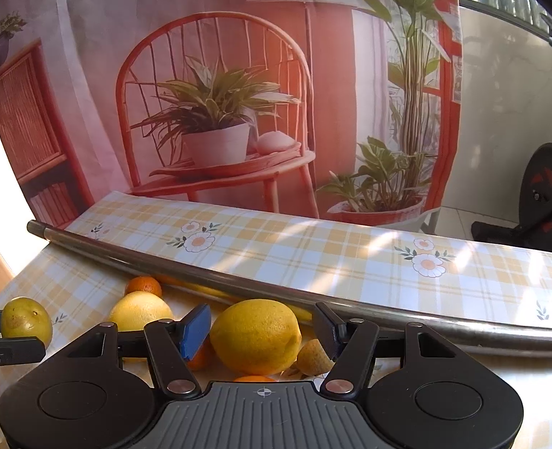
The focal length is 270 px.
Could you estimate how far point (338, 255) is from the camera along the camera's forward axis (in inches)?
11.00

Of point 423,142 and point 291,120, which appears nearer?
point 291,120

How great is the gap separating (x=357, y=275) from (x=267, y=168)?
1.299ft

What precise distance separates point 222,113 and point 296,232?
12.76 inches

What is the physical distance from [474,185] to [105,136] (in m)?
1.41

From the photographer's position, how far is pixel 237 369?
0.16 metres

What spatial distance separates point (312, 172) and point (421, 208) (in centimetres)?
41.2

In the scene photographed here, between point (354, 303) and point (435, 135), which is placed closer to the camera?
point (354, 303)

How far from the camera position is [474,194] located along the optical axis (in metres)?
1.03

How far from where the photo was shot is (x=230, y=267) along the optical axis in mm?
278

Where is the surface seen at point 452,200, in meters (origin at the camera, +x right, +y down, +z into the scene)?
(0.868, -0.132, 1.107)

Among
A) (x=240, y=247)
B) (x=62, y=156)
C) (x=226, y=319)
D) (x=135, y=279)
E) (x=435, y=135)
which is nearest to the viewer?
(x=226, y=319)

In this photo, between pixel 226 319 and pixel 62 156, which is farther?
pixel 62 156

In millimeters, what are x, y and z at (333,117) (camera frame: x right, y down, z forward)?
(133, -247, 576)

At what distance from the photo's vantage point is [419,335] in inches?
3.10

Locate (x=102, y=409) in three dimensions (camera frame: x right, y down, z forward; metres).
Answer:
(-0.039, 0.041, 0.040)

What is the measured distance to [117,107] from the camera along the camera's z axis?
43.7 cm

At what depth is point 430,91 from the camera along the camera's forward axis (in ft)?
1.86

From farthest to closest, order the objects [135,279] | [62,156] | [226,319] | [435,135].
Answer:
[435,135] → [62,156] → [135,279] → [226,319]

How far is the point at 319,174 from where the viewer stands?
2.146ft

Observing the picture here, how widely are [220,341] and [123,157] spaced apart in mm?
499

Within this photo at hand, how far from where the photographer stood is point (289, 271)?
0.27m

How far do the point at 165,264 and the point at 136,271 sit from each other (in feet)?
0.15
